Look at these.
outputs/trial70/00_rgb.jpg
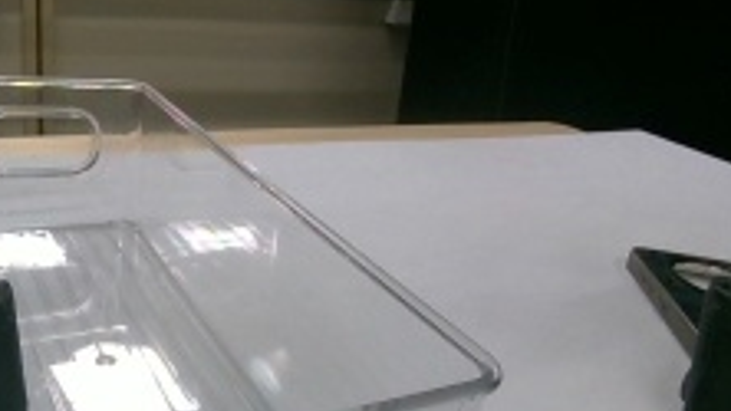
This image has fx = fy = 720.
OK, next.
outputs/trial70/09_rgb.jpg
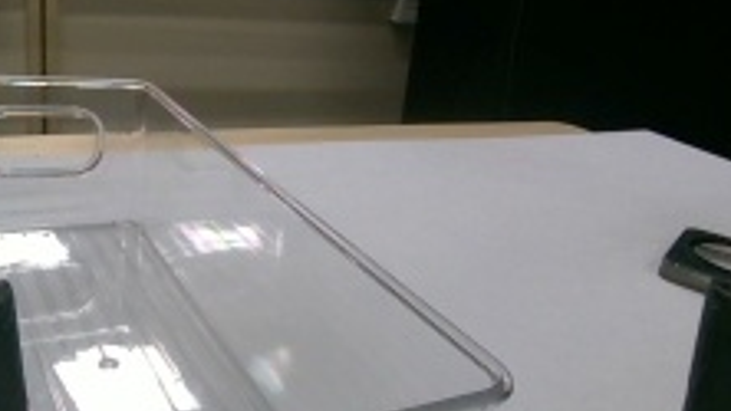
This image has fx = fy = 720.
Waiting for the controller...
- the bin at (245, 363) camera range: 254mm
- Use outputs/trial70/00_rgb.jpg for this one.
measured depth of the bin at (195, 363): 258mm
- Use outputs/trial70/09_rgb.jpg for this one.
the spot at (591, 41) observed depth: 1705mm
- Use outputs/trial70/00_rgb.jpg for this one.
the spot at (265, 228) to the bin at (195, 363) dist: 65mm
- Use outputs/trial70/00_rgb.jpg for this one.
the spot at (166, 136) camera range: 307mm
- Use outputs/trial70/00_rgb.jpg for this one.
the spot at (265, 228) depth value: 233mm
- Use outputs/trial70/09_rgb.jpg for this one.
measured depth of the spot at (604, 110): 1688mm
